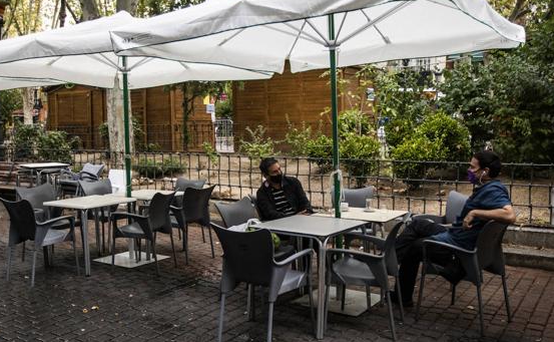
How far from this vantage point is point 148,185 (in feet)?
37.2

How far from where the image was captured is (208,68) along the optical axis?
8.63m

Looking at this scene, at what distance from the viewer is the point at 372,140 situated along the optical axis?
34.2 feet

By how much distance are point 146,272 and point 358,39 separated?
3.76 meters

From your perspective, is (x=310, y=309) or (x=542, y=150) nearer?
(x=310, y=309)

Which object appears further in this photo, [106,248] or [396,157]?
[396,157]

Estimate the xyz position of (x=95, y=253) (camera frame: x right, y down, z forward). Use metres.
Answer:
(-2.48, 1.12, 7.56)

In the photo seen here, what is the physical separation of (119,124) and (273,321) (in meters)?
9.23

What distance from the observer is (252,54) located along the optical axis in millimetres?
7072

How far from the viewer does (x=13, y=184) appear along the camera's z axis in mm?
11998

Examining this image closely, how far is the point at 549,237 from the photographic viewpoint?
22.2 feet

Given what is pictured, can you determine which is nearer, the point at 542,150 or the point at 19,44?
the point at 19,44

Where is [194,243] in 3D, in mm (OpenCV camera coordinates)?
(-1213, 1065, 8180)

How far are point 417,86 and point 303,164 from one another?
3.31 m

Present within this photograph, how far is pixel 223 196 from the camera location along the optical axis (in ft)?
33.5

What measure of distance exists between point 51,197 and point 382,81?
6.77 meters

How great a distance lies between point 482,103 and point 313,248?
6812 millimetres

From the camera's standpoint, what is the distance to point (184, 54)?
252 inches

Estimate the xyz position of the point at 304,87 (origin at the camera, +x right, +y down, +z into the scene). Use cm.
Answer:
(83, -256, 1710)

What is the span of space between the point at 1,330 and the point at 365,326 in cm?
315

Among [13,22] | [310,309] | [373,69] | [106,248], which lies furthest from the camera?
[13,22]

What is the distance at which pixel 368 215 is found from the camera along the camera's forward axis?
5.59 metres

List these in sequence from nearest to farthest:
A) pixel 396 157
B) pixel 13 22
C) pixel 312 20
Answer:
1. pixel 312 20
2. pixel 396 157
3. pixel 13 22
